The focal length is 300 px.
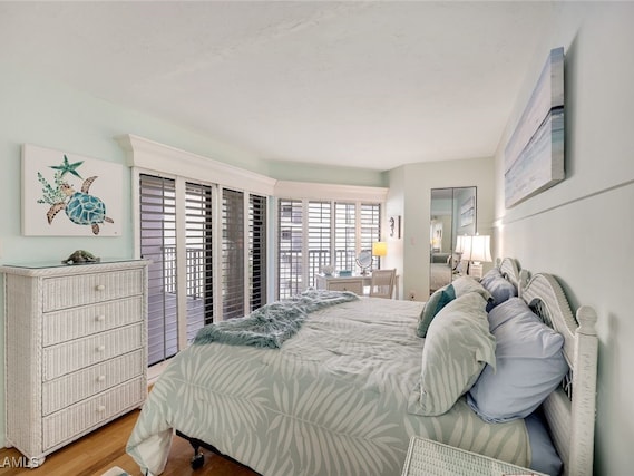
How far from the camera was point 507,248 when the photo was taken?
9.32 feet

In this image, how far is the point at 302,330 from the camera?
1996mm

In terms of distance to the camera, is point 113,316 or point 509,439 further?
point 113,316

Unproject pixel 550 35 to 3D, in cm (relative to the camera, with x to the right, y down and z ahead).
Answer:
(120, -104, 153)

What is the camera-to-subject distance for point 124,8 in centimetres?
146

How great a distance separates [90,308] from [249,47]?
6.46 ft

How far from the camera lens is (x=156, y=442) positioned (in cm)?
166

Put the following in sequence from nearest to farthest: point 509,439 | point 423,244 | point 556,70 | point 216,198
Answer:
point 509,439, point 556,70, point 216,198, point 423,244

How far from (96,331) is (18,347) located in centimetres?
39

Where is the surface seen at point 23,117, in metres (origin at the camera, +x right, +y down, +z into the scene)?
(-1.96, -0.81, 2.03)

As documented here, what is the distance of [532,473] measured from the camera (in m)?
0.79

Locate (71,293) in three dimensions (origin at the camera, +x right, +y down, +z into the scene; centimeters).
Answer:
(-157, 36, 194)

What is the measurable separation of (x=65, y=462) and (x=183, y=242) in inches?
71.8

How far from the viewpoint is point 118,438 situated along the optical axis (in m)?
2.02

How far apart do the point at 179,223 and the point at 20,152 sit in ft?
4.18

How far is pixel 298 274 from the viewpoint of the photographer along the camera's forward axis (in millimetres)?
4752

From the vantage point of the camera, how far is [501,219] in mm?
3115

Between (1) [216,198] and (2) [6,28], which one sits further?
(1) [216,198]

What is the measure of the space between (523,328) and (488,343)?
0.20 metres

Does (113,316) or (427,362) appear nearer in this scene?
(427,362)

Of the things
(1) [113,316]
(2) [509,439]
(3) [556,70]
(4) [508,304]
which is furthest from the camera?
(1) [113,316]

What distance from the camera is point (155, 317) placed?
2.80 m

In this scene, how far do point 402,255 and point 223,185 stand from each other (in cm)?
284
